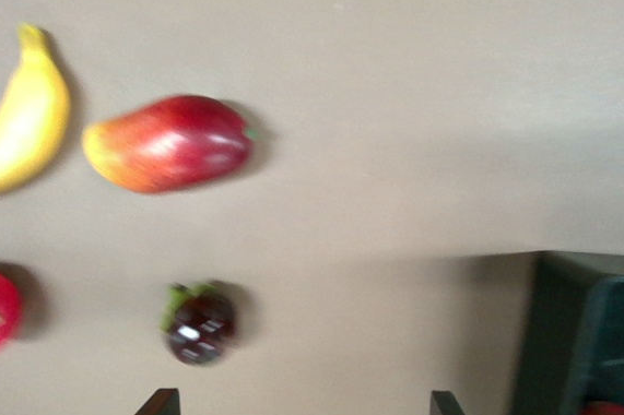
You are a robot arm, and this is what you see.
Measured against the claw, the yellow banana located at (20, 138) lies left.
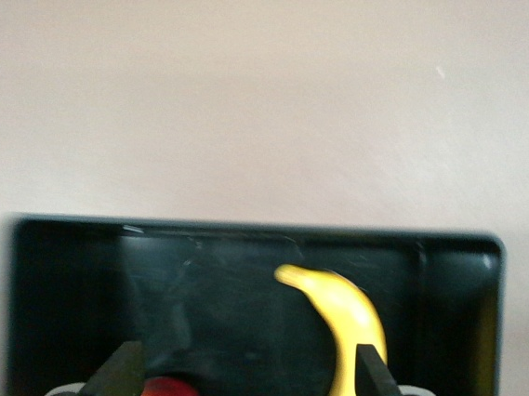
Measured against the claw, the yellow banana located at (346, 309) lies right.
